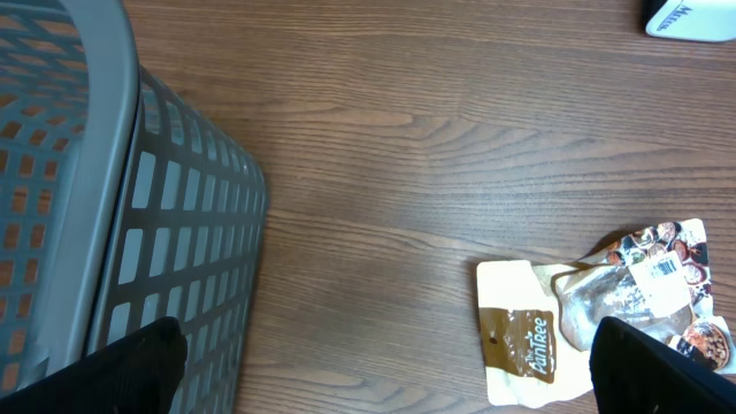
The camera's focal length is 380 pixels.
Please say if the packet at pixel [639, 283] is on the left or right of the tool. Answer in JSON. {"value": "right"}
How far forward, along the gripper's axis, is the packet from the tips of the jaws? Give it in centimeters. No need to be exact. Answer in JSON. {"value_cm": 20}
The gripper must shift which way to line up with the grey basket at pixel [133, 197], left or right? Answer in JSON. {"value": "left"}
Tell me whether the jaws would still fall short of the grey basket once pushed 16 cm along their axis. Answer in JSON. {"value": false}
